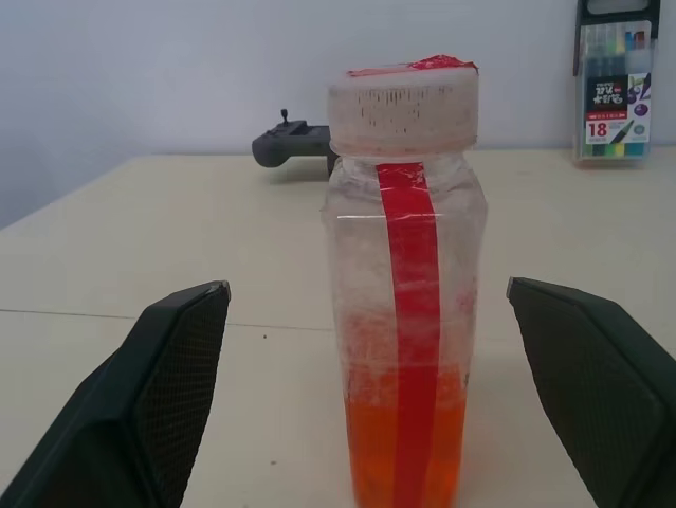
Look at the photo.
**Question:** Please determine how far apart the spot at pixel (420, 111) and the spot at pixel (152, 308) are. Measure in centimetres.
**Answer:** 6.9

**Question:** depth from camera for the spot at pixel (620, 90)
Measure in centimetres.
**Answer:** 44.6

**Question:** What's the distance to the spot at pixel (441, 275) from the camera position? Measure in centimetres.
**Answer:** 10.5

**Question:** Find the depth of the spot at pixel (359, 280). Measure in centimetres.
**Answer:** 11.0

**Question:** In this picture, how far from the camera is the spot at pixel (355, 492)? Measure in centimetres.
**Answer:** 15.8

